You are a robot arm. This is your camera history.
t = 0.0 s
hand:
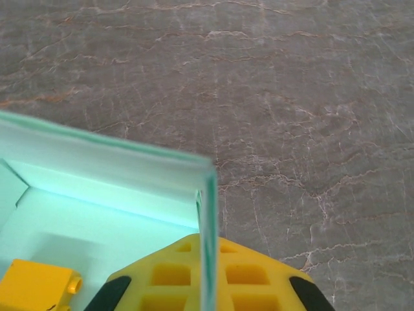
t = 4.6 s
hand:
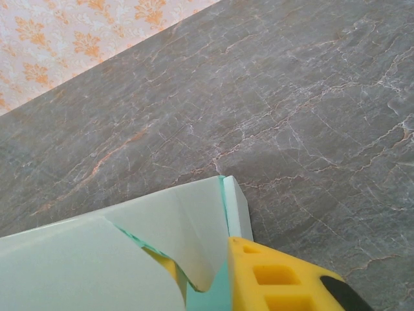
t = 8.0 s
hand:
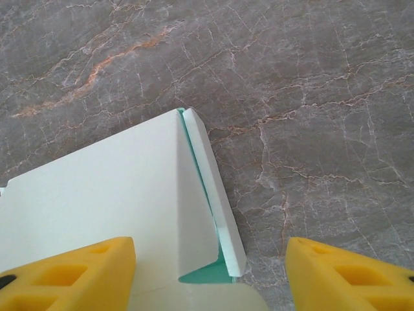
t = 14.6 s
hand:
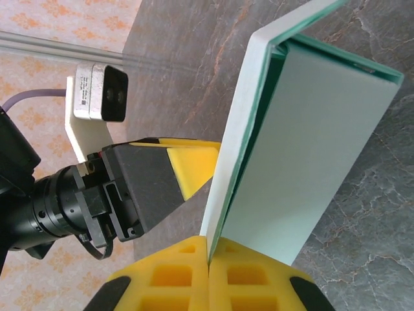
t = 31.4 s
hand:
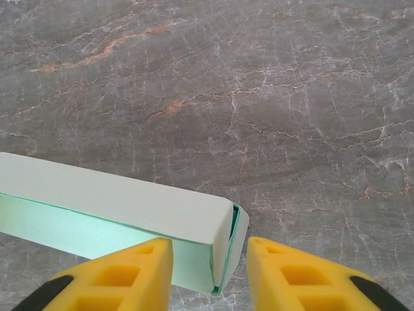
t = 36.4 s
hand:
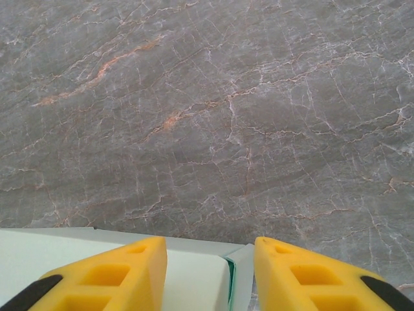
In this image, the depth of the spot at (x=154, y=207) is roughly 23.1 cm.
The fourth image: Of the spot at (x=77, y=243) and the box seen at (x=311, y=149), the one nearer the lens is the box seen at (x=311, y=149).
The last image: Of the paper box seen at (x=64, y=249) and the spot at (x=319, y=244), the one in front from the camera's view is the paper box seen at (x=64, y=249).
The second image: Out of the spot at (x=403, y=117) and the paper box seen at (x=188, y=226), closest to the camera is the paper box seen at (x=188, y=226).
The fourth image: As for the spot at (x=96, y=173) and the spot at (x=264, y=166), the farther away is the spot at (x=96, y=173).
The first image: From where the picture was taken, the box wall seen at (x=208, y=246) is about 8.0 cm away.
